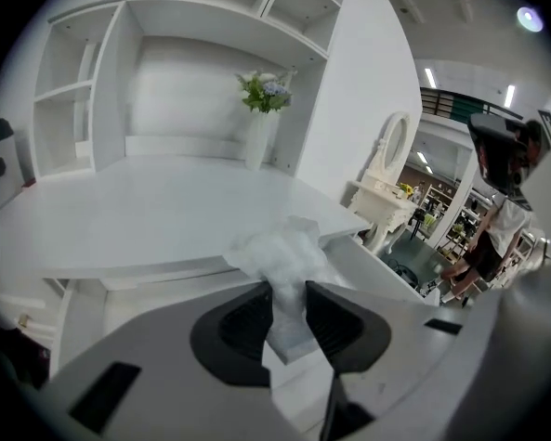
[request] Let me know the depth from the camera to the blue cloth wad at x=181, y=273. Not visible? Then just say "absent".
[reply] absent
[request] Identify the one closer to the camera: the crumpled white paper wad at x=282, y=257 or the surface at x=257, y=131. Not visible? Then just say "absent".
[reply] It's the crumpled white paper wad at x=282, y=257.
